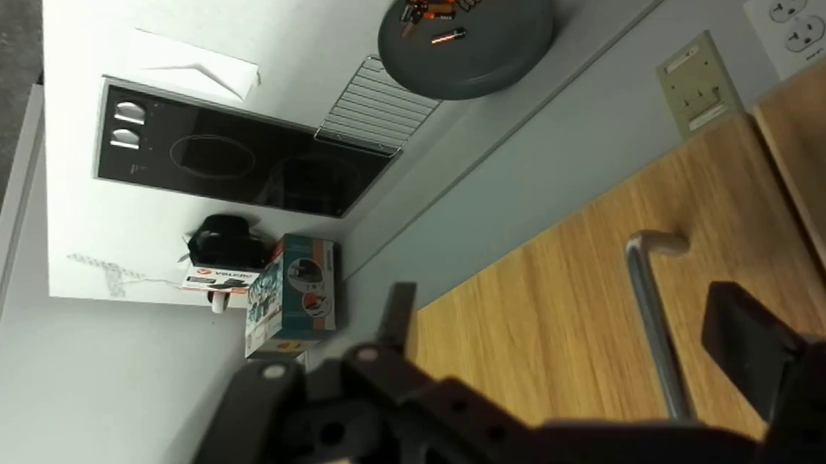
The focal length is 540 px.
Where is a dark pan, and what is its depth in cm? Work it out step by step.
Position in the image: (473, 43)
Edge pixels: (379, 53), (553, 27)
Span in the image = sqrt((553 - 379)^2 + (53 - 27)^2) = 176 px
True span ≈ 25.9 cm
Distance from the camera = focal length * true span / span in the image = 540 * 25.9 / 176 = 79.5 cm
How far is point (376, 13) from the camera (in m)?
0.751
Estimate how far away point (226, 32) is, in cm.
74.7
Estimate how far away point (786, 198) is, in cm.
17.0
